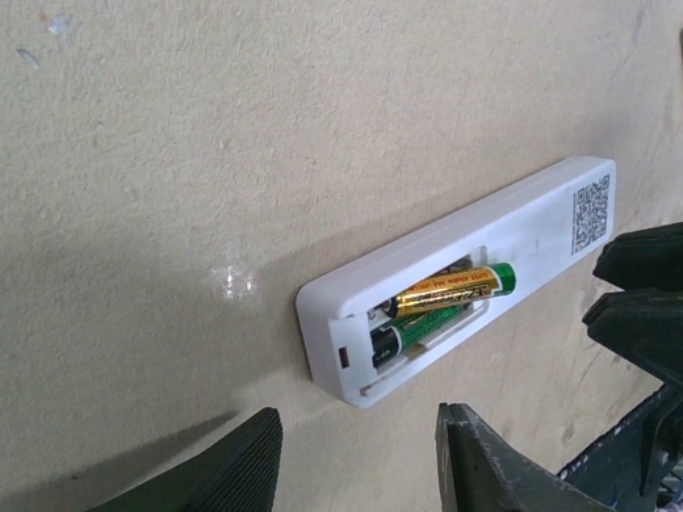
Is the width of the opened remote over 8 cm? Reply YES or NO.
NO
The camera is staying still. Which way should the QR code move so it's centred from side to side in the photo?
Left
Which way should someone move the opened remote so it appears centred left-to-right in the photo, with the camera unchanged?
Left
